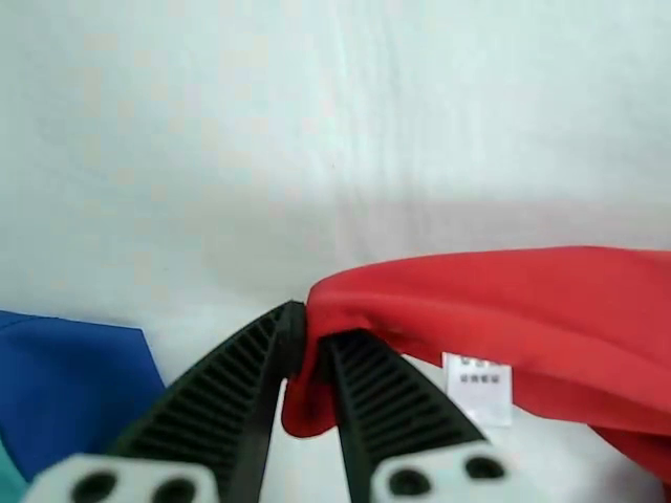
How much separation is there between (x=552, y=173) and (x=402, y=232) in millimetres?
52

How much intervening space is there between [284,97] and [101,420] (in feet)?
0.461

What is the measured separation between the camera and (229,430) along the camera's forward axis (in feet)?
0.287

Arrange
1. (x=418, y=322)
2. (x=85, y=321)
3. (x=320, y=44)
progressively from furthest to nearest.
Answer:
(x=85, y=321) > (x=320, y=44) > (x=418, y=322)

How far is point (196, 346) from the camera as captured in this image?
187mm

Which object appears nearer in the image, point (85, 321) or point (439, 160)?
point (439, 160)

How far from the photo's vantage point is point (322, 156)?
16.5 centimetres

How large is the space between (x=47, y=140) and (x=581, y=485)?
0.238 m

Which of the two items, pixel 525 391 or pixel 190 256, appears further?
pixel 190 256

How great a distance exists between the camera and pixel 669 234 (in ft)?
0.510

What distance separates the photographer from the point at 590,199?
15.7 centimetres

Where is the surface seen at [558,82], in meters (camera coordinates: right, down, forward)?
(0.070, -0.054, 0.150)

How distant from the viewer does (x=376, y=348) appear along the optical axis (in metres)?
0.112

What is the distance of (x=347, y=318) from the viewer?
127mm

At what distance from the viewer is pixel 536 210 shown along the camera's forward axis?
6.29 inches

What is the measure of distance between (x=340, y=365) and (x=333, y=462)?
0.327 feet

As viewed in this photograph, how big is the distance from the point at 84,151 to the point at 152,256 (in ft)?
0.149

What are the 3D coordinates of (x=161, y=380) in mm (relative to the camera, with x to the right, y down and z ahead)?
(-70, 52, 192)

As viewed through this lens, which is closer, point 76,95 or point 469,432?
point 469,432

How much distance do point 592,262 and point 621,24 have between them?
0.247 ft

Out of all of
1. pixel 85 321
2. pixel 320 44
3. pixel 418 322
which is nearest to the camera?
pixel 418 322

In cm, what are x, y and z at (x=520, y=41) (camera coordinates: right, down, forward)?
(5.8, -6.6, 14.9)

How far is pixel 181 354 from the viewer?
0.189 metres
